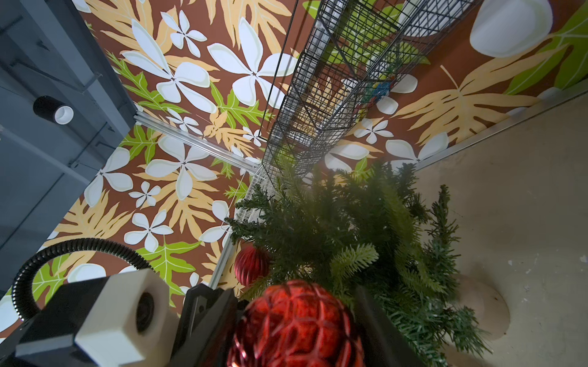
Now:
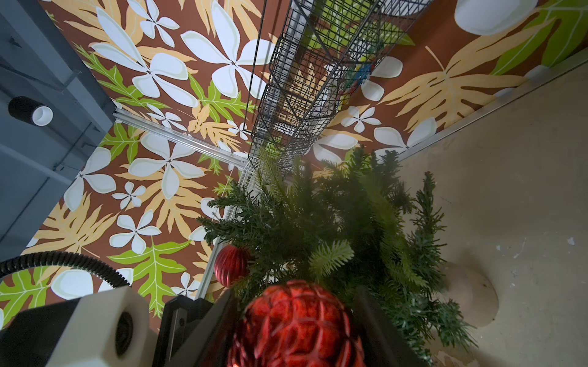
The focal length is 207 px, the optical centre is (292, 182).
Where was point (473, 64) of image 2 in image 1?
[487, 83]
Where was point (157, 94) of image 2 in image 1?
[178, 100]
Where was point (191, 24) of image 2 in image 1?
[218, 37]
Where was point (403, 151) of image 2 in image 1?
[414, 164]
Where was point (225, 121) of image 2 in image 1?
[241, 127]
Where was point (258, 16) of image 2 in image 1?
[283, 33]
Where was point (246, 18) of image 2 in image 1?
[271, 34]
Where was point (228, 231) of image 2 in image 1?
[252, 232]
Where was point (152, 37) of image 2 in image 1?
[180, 47]
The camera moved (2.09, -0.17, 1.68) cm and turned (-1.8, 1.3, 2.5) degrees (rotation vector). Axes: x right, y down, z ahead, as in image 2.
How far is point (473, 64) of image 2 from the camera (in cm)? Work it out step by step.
Same point in image 1: (487, 83)
Lens distortion: small, but non-square pixels can throw off triangulation
Depth by eye: about 36.0 cm
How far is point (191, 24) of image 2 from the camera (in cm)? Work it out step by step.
Same point in image 1: (218, 37)
Lens distortion: small, but non-square pixels can throw off triangulation
Depth by eye: about 41.9 cm
